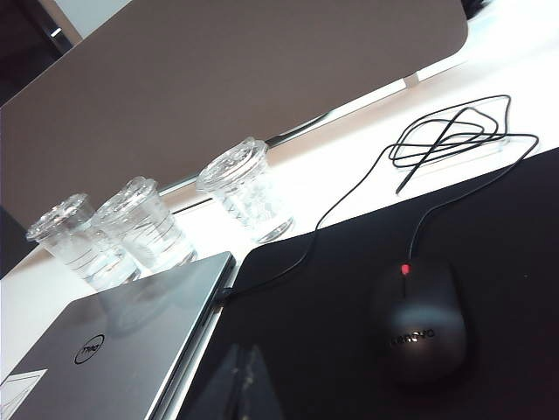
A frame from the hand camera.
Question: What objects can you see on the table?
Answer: Clear plastic cups, laptop, mouse, cable, black mat

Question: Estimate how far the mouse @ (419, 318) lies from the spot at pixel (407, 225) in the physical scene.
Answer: 143 mm.

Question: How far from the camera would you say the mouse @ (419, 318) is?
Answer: 242 mm.

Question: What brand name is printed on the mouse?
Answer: Lenovo

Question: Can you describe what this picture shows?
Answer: A tilted view of a white desk with a closed laptop, three clear plastic cups, and a black wired mouse on a dark mat, in front of a grey-brown panel.

